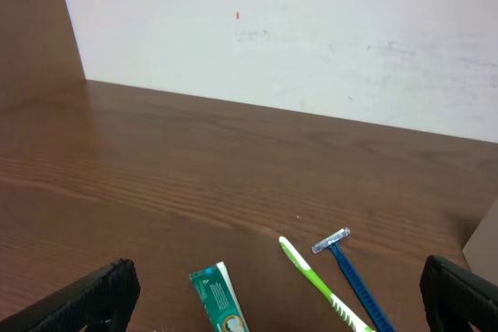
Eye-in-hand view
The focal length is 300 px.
You point straight at the green toothbrush after moving 6 cm to the right and 15 cm down.
The TCP reaches the green toothpaste tube after a tool-frame translation of 5 cm to the left, 13 cm down and 12 cm forward.
The gripper's remaining advance to be level with the green toothbrush is 9 cm.
